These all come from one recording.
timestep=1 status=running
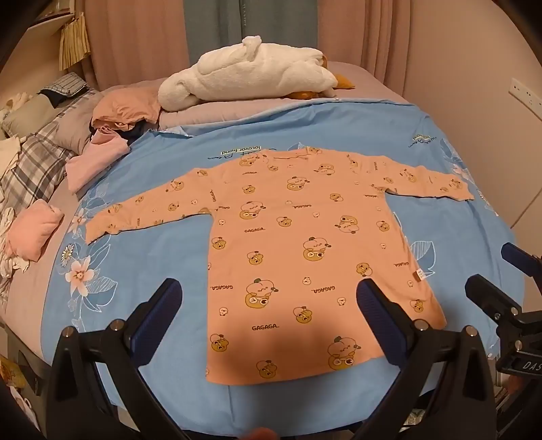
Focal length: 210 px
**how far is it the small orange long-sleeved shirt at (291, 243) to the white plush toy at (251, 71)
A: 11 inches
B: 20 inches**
B

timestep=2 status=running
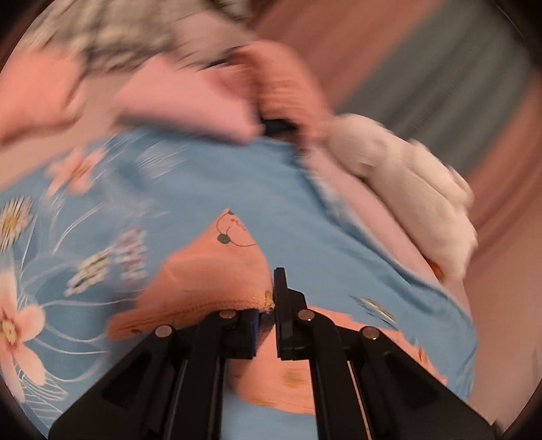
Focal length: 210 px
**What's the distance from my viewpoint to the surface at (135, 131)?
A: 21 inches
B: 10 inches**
B

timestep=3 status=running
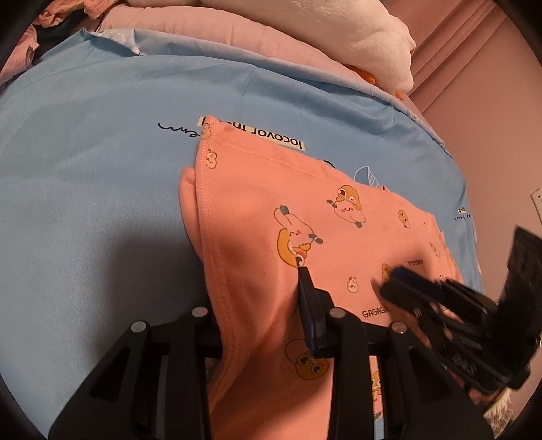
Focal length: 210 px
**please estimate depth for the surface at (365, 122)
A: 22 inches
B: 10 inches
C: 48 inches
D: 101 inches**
B

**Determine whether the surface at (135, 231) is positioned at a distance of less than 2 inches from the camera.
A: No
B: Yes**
A

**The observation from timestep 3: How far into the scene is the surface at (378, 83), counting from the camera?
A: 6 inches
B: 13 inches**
B

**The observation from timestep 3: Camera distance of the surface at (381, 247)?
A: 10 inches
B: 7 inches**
B

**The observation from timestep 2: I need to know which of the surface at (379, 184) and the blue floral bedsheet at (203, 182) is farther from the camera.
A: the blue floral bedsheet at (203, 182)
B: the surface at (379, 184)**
B

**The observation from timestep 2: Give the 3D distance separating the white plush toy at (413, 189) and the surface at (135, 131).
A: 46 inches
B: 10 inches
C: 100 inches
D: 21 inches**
D

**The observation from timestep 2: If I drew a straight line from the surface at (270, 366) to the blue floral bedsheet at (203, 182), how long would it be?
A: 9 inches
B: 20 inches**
A

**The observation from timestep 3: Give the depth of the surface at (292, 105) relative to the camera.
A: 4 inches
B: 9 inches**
B

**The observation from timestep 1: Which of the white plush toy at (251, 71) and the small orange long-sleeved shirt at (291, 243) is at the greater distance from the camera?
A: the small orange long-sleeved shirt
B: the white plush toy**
B

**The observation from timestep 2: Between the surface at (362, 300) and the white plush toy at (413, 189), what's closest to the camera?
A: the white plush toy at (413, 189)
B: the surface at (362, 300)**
B

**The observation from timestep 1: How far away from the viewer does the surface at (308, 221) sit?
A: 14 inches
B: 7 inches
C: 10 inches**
A

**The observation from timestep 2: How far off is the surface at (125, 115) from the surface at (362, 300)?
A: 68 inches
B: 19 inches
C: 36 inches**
B

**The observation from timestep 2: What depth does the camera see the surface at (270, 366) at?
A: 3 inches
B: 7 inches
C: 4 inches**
B

